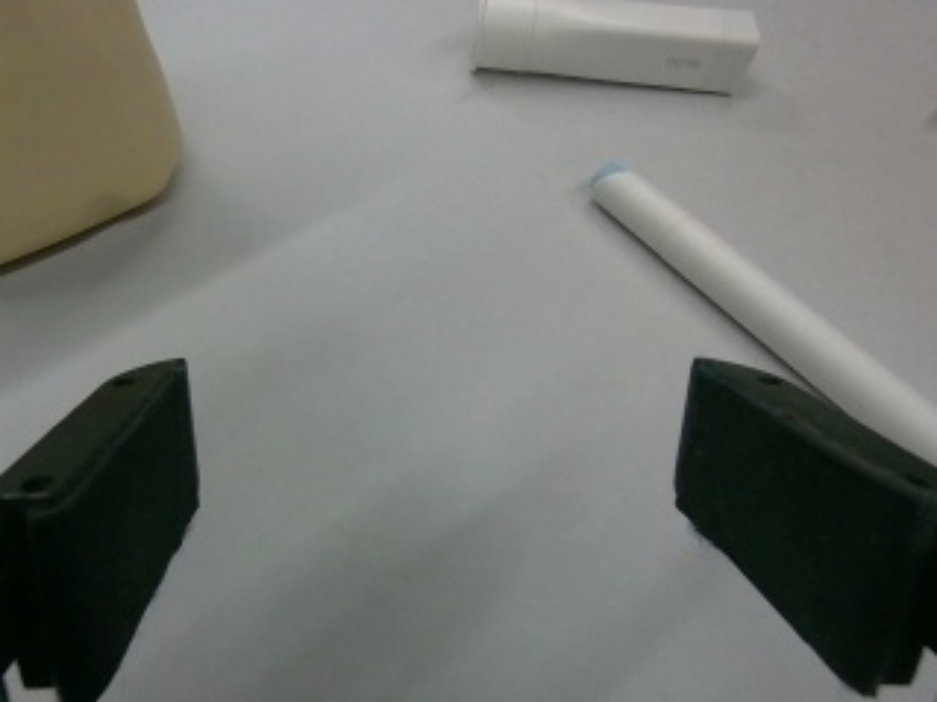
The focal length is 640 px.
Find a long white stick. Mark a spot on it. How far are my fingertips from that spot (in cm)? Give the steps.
Where the fingertips would meet: pixel (441, 392), depth ≈ 11.4 cm
Long white stick: pixel (776, 327), depth ≈ 15.1 cm
Forward = object depth − fingertip depth = 15.1 − 11.4 = 3.7 cm
Right of the fingertips ≈ 8.3 cm
Down from the fingertips ≈ -1.3 cm
Total distance = √(forward² + right² + down²) = √(3.7² + 8.3² + (-1.3)²) = 9.2 cm
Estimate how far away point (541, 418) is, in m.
0.15
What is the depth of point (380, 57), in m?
0.23
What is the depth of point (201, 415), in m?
0.15
